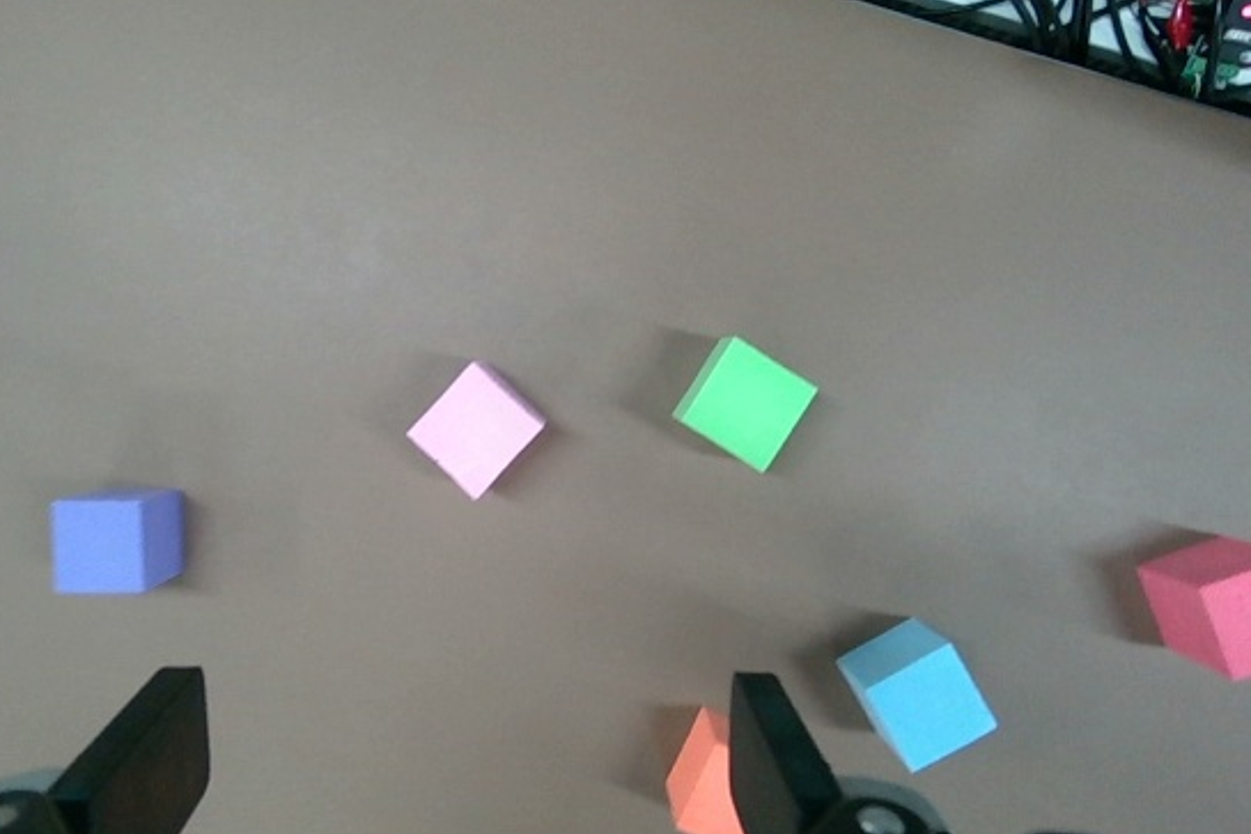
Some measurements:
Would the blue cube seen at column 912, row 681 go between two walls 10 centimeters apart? Yes
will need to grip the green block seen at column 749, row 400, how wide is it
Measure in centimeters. That'd be about 6.7 centimeters.
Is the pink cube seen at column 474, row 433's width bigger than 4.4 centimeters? Yes
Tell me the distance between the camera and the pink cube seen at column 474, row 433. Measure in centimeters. The depth is 55.9 centimeters.
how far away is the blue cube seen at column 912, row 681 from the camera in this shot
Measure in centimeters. The depth is 54.4 centimeters.
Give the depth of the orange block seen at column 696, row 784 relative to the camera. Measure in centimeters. Depth: 55.5 centimeters.
